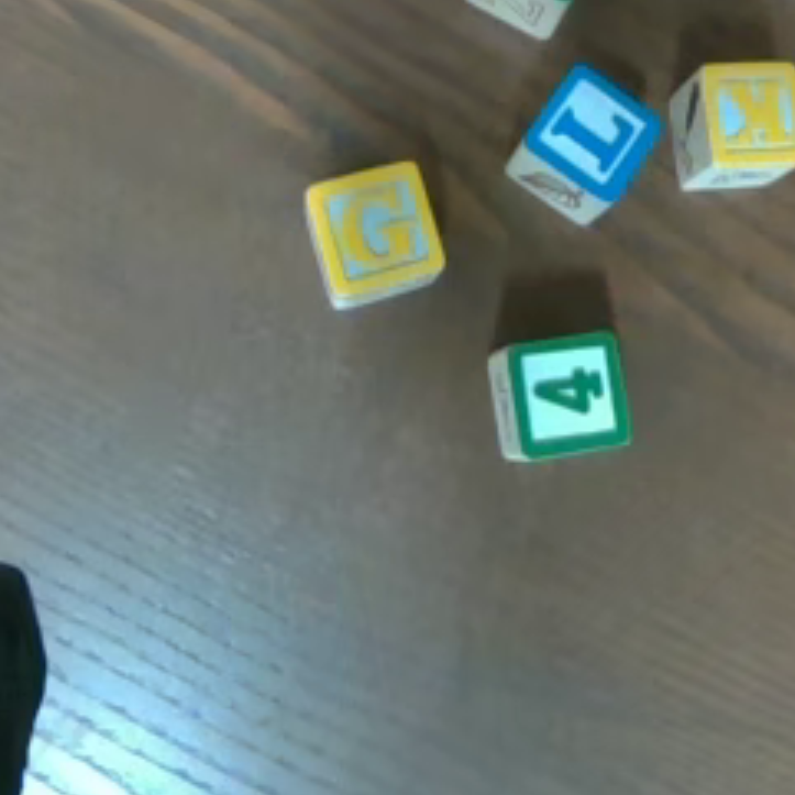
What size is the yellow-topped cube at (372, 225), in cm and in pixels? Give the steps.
Physical span ≈ 3.3 cm
Edges: (358, 172), (391, 296)
Span in pixels = √((391 − 358)² + (296 − 172)²) = 128 px
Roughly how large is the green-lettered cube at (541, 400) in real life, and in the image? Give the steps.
Physical span ≈ 3.3 cm
Edges: (497, 407), (620, 388)
Span in pixels = √((620 − 497)² + (407 − 388)²) = 124 px
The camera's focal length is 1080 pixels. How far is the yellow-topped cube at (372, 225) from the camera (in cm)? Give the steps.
Depth = focal length × physical span / span in pixels = 1080 × 3.3 / 128 = 27.8 cm
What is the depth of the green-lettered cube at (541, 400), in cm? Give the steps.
Depth = focal length × physical span / span in pixels = 1080 × 3.3 / 124 = 28.7 cm
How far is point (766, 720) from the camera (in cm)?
30.6
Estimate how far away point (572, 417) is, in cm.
27.9
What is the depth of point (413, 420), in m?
0.300
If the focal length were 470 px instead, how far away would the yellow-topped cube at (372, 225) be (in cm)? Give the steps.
Depth = focal length × physical span / span in pixels = 470 × 3.3 / 128 = 12.1 cm
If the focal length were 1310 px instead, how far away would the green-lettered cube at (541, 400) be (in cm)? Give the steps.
Depth = focal length × physical span / span in pixels = 1310 × 3.3 / 124 = 34.9 cm
